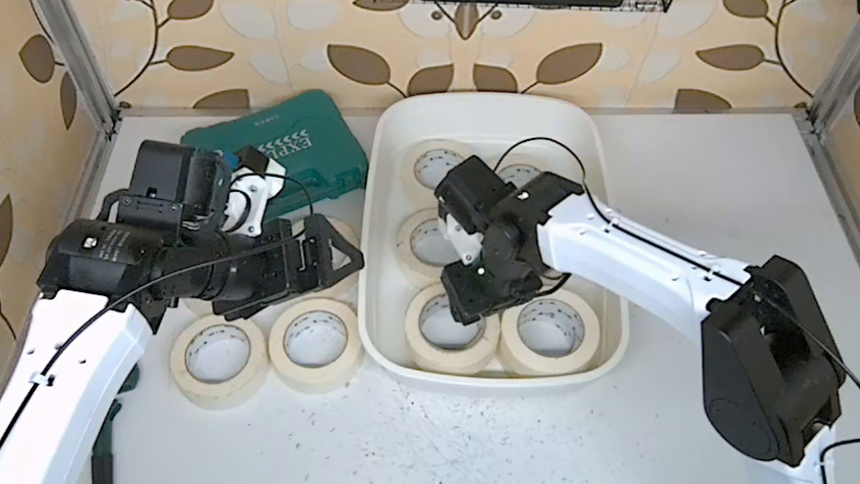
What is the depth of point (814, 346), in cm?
55.2
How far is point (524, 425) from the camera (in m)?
0.904
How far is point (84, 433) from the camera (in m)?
0.454
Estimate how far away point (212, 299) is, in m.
0.609
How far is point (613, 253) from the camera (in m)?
0.617
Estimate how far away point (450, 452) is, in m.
0.885
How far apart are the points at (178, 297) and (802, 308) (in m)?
0.452
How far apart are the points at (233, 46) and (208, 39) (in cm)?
3.8
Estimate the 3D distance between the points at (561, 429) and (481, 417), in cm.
9.7
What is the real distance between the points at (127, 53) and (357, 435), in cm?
70.3
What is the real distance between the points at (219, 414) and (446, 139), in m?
0.516
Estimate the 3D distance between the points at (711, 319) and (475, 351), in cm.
39.3
